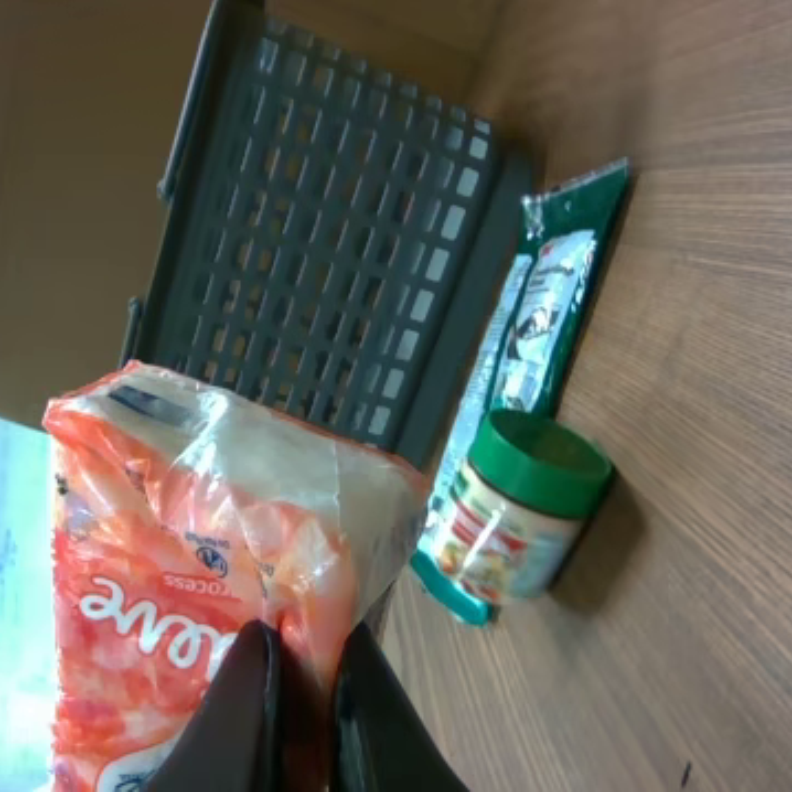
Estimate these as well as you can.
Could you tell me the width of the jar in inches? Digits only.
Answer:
2.4
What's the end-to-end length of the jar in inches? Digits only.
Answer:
3.8
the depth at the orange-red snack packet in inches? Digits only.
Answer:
3.2
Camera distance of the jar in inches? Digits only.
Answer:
12.9
